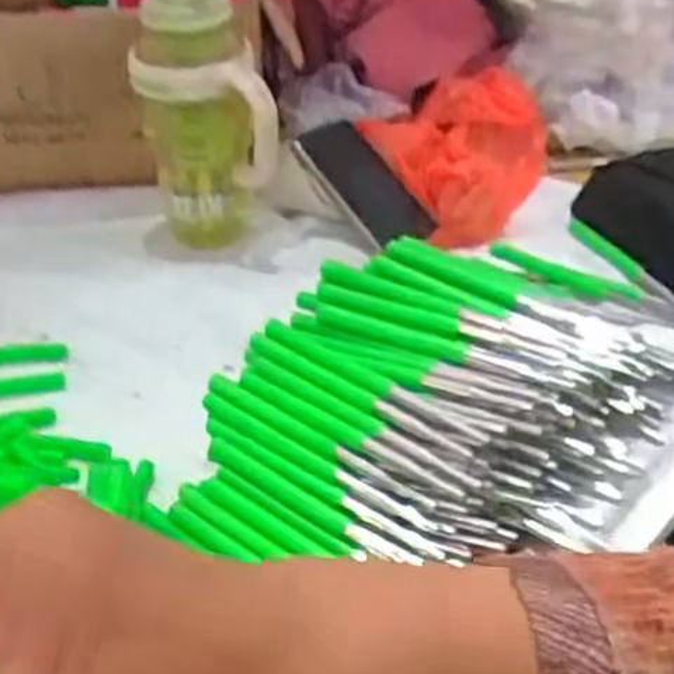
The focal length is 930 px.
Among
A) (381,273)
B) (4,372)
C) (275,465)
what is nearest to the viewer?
(275,465)

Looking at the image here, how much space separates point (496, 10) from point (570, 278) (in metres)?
0.391

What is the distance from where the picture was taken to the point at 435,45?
1074mm

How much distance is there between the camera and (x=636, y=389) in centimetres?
71.1

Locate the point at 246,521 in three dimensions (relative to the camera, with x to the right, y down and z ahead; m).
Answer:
(-0.057, 0.115, 0.574)

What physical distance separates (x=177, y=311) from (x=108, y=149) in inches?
8.74

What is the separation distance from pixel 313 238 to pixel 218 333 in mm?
180

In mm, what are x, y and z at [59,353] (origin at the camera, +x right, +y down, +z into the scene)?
(-234, 14, 776)

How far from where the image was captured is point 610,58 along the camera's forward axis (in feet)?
3.509

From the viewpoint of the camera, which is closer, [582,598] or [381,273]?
[582,598]

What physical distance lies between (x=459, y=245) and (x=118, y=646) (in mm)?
759

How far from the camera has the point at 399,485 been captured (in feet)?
1.876

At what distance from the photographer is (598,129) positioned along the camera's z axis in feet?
3.435

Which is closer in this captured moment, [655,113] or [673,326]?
[673,326]

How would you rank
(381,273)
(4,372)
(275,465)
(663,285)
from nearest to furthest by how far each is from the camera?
1. (275,465)
2. (381,273)
3. (4,372)
4. (663,285)

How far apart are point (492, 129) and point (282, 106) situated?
0.240 meters

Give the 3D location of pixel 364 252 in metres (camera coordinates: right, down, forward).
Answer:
(0.027, -0.084, 0.932)

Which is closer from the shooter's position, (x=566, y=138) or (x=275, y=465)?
(x=275, y=465)

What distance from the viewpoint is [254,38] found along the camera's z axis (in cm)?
93.5

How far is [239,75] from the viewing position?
784 millimetres

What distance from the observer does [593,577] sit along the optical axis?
29.3 cm

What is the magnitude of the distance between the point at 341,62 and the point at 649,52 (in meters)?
0.364

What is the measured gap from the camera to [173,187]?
919mm
